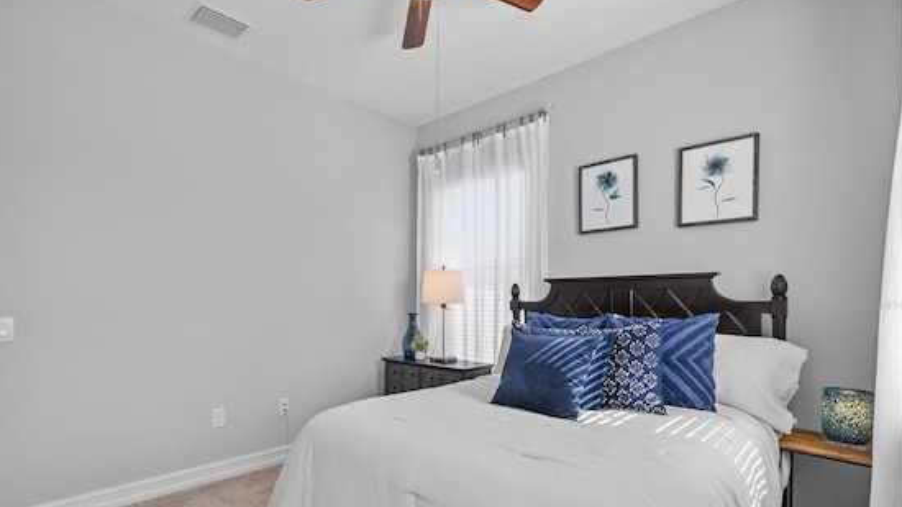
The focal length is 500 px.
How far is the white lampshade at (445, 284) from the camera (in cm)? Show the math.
Endpoints: (421, 287), (464, 287)
Actual size ~ 31.9 cm
Size in pixels = 464 - 421 = 43 px
Distance = focal length * actual size / size in pixels = 500 * 31.9 / 43 = 370.9 cm
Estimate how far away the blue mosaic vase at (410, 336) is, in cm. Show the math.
Endpoints: (416, 312), (406, 359)
Actual size ~ 39.6 cm
Size in pixels = sqrt((416 - 406)**2 + (359 - 312)**2) = 48 px
Distance = focal length * actual size / size in pixels = 500 * 39.6 / 48 = 412.5 cm
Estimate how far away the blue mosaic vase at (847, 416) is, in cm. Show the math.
Endpoints: (847, 387), (847, 445)
Actual size ~ 24.0 cm
Size in pixels = 445 - 387 = 58 px
Distance = focal length * actual size / size in pixels = 500 * 24.0 / 58 = 206.9 cm
